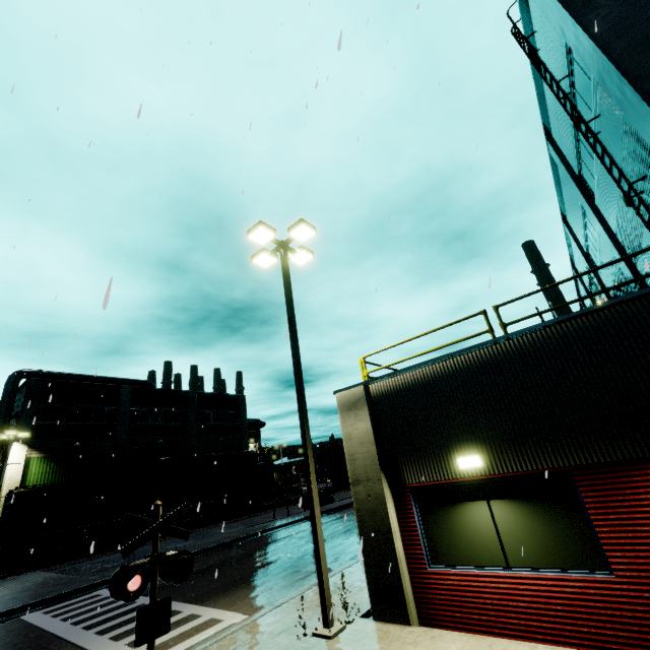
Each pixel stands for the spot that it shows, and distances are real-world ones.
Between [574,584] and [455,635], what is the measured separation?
227cm

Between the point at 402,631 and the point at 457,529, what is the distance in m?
2.16

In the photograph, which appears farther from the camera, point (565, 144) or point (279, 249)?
point (565, 144)

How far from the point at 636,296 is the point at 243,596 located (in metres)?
13.1

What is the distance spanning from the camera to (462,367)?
710cm

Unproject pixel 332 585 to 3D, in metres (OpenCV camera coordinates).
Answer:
(0.22, 7.50, 9.36)

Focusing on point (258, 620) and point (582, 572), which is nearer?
point (582, 572)

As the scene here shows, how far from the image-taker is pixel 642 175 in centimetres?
794

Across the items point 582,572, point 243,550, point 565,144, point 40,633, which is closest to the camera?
point 582,572

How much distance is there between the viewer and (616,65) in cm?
635

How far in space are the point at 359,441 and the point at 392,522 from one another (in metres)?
1.84

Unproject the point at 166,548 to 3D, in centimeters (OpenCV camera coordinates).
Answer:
(-1141, 1607, 2333)

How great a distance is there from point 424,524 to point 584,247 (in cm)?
1988

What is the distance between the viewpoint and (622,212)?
1047cm

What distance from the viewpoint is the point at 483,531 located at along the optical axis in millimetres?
6281

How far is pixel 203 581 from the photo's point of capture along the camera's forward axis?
13.0 metres

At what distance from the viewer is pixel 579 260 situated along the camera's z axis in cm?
2305

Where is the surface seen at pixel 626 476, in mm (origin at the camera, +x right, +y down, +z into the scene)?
(4767, 2403, 5145)

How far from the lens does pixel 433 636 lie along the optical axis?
5.94 metres

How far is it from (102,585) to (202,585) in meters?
6.05

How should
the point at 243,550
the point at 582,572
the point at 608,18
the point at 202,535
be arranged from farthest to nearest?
the point at 202,535
the point at 243,550
the point at 608,18
the point at 582,572

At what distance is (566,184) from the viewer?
52.9ft

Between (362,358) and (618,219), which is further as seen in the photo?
(618,219)
